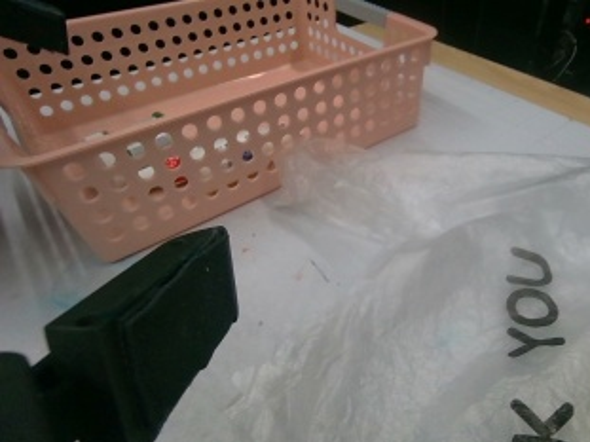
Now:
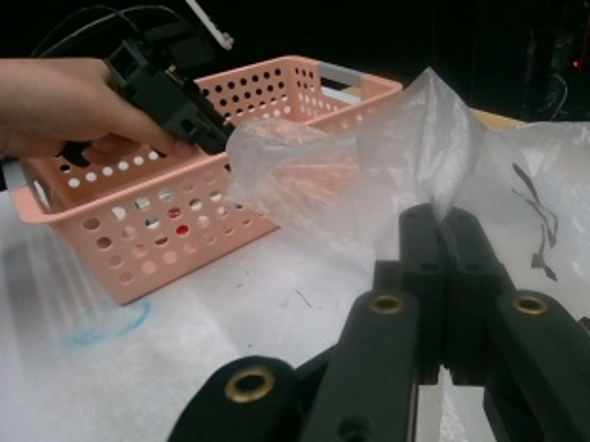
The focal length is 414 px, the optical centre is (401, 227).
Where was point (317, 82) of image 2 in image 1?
[332, 16]
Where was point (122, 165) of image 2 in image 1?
[103, 95]
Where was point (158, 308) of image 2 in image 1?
hidden
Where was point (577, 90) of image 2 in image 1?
[585, 50]
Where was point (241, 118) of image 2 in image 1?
[242, 50]
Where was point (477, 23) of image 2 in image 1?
out of view
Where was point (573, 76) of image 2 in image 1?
[584, 34]
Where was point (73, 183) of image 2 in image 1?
[45, 111]
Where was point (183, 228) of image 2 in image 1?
[181, 180]
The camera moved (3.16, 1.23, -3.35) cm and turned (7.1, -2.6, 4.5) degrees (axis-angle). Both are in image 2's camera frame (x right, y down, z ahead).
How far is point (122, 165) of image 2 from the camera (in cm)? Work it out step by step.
Same point in image 1: (103, 95)
Lens distortion: small
Without the rotation = (103, 95) rotated by (-7.1, 2.6, -4.5) degrees = (131, 174)
Parallax in x = 131 - 122 = 9 px, too small to triangulate
Estimated depth ≈ 42.6 cm
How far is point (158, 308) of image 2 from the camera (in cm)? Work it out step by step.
Same point in image 1: hidden, so can't triangulate
Estimated depth ≈ 28.5 cm
